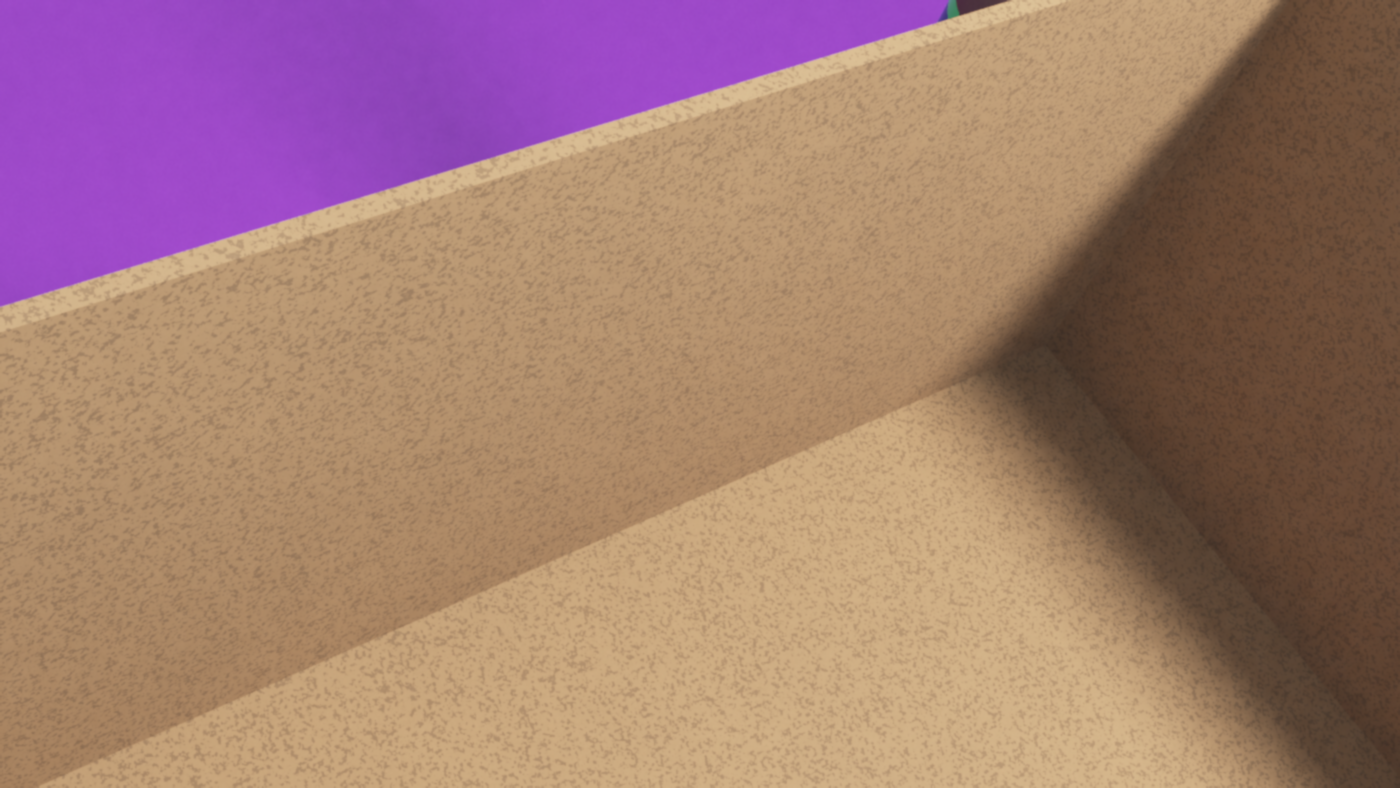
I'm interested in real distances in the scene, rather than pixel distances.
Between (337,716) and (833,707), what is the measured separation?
0.16m

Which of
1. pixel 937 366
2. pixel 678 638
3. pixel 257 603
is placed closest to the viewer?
pixel 257 603

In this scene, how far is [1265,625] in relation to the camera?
0.73m

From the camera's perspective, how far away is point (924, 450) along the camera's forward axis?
0.73 metres

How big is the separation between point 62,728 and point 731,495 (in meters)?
0.24

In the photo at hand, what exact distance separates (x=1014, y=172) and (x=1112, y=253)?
0.13 metres

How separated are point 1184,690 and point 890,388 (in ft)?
0.47

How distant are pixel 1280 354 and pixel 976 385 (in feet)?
0.38

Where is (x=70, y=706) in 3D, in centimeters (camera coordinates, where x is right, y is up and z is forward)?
(-16.4, -8.1, 53.5)

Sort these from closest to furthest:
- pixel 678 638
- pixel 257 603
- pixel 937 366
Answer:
pixel 257 603 → pixel 678 638 → pixel 937 366

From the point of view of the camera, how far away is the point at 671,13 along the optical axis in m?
2.02

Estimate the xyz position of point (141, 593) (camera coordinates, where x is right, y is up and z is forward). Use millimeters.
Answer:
(-138, -49, 507)

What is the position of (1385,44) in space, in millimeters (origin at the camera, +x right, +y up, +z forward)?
(207, 105, 619)

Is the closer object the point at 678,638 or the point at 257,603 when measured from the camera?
the point at 257,603

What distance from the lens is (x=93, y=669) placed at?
526 millimetres

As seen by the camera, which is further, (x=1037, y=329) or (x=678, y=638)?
(x=1037, y=329)

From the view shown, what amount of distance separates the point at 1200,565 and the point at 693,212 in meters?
0.30

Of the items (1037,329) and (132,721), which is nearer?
(132,721)

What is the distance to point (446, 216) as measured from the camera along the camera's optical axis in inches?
17.68

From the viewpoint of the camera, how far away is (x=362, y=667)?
614mm

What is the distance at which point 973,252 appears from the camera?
656mm

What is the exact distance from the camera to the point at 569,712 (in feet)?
2.05

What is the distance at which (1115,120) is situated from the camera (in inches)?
25.05
